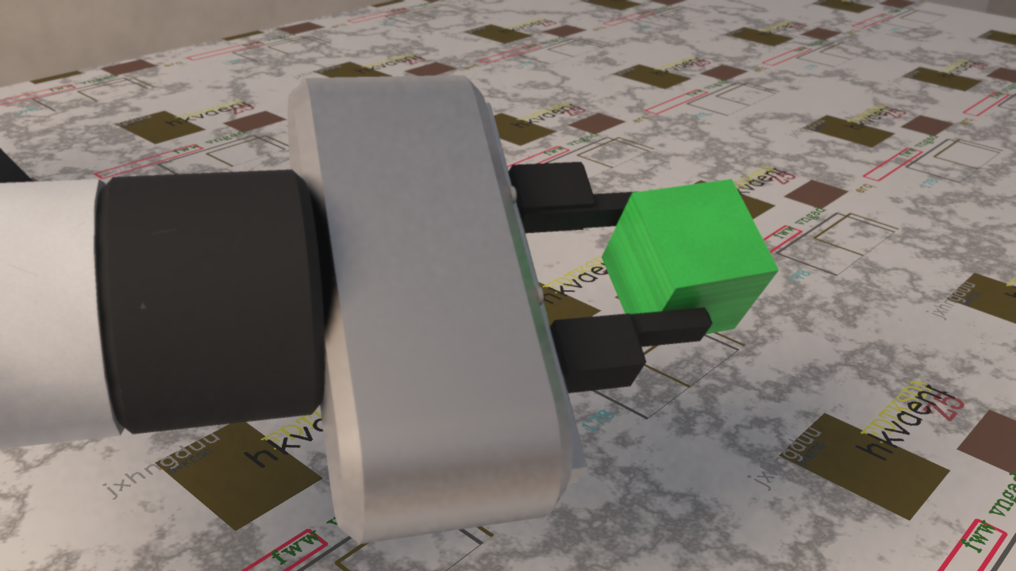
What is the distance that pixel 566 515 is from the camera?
412 millimetres

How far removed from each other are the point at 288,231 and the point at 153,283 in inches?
1.32

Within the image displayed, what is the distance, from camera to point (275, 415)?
0.26 meters

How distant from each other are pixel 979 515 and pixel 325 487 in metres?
0.28

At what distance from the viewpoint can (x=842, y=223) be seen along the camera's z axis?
66.2 centimetres

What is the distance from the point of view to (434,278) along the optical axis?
0.26 metres

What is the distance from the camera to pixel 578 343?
0.27 meters

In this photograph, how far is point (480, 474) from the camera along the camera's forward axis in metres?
0.24

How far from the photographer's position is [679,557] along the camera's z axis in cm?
39.3

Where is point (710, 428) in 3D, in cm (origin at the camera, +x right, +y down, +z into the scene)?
(9.5, 6.7, 46.5)

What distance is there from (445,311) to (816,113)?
2.220ft

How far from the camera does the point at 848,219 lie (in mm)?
667

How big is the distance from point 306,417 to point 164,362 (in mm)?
237

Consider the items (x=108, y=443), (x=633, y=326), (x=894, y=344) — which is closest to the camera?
(x=633, y=326)

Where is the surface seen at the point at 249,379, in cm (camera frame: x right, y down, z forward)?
(-6.3, 2.3, 24.1)

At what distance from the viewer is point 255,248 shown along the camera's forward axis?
0.24 m

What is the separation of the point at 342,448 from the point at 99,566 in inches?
8.04

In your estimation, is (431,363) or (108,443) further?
(108,443)

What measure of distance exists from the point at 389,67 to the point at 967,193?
1.679ft

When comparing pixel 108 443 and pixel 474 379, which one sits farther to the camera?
pixel 108 443

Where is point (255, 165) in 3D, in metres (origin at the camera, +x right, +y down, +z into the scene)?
(-0.184, -0.088, 0.723)

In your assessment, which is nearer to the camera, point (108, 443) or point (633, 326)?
point (633, 326)

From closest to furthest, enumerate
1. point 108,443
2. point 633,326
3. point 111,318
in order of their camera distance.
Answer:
point 111,318
point 633,326
point 108,443
